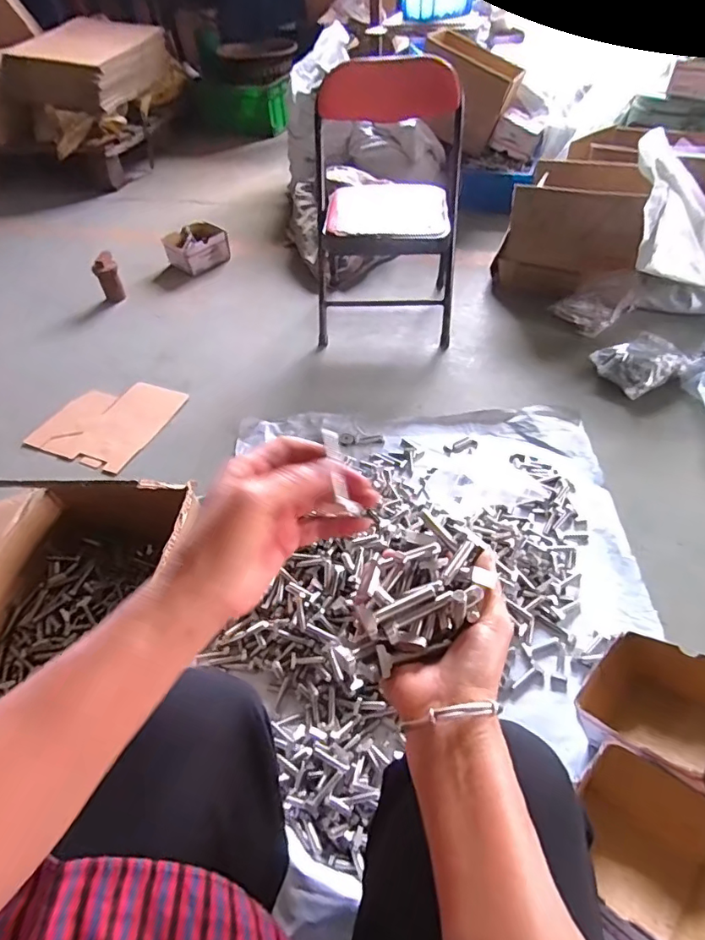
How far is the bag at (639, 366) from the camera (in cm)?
111.3
